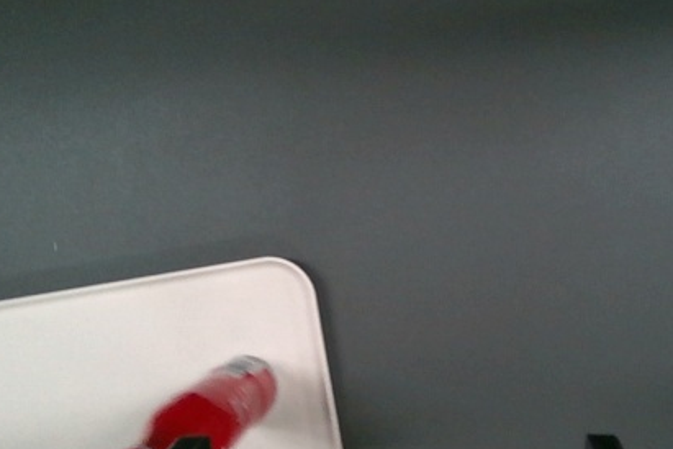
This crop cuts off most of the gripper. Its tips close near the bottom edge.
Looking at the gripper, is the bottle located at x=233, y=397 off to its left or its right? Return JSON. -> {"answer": "left"}
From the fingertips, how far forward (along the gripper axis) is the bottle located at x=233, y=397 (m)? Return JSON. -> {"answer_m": 0.244}
